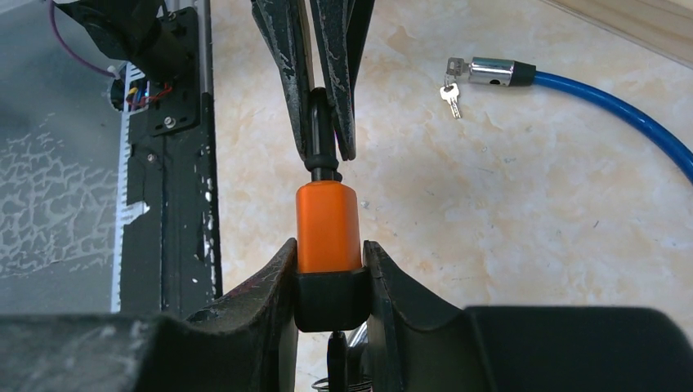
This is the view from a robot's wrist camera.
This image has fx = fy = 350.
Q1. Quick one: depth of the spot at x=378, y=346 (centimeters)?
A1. Around 8.9 centimeters.

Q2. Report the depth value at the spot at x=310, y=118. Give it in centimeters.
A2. About 11.6 centimeters from the camera.

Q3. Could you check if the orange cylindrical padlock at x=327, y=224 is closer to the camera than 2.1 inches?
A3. no

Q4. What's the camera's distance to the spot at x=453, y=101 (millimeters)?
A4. I'd estimate 368 millimeters.

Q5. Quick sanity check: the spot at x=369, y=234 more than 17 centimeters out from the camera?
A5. yes

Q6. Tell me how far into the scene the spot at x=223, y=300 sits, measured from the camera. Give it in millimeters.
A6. It's about 84 millimeters away.

